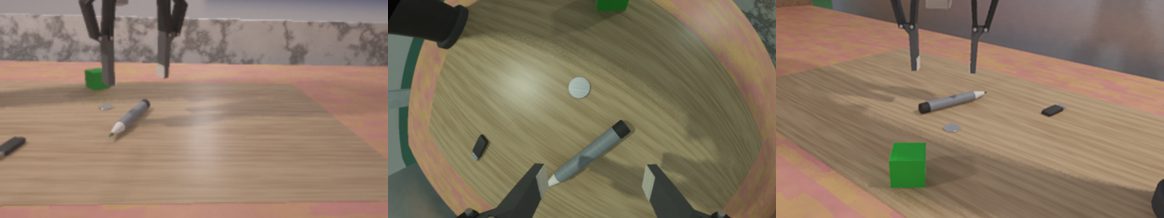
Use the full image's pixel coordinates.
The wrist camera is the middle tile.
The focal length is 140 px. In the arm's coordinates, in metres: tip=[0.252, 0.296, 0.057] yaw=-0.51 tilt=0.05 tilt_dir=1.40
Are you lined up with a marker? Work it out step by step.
Marker: pixel (590, 153)
Where the gripper would land: (596, 156)
Gap right in the picture: about -0.006 m
Gap up in the picture: about 0.005 m
Picture right, in the arm's axes = (cos(yaw), sin(yaw)) = (cos(-0.51), sin(-0.51)) = (0.873, -0.488)
Picture up, in the arm's axes = (-sin(yaw), cos(yaw)) = (0.488, 0.873)
Move = gap right * picture right + gap up * picture up = -0.006 * (0.873, -0.488) + 0.005 * (0.488, 0.873) = (-0.003, 0.007) m
New position = tip + move = (0.252, 0.296) + (-0.003, 0.007) = (0.249, 0.303) m
Distance to move = sqrt((-0.003)^2 + 0.007^2) = 0.008 m
Lined up (within 0.02 m)? 0.008 < 0.02, so yes
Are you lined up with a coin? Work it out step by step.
Coin: pixel (579, 87)
Where the gripper would land: (596, 156)
Gap right in the picture: about -0.019 m
Gap up in the picture: about 0.072 m
Picture right, in the arm's axes = (cos(yaw), sin(yaw)) = (cos(-0.51), sin(-0.51)) = (0.873, -0.488)
Picture up, in the arm's axes = (-sin(yaw), cos(yaw)) = (0.488, 0.873)
Move = gap right * picture right + gap up * picture up = -0.019 * (0.873, -0.488) + 0.072 * (0.488, 0.873) = (0.019, 0.072) m
New position = tip + move = (0.252, 0.296) + (0.019, 0.072) = (0.271, 0.368) m
Distance to move = sqrt(0.019^2 + 0.072^2) = 0.074 m
Lined up (within 0.02 m)? 0.074 >= 0.02, so no
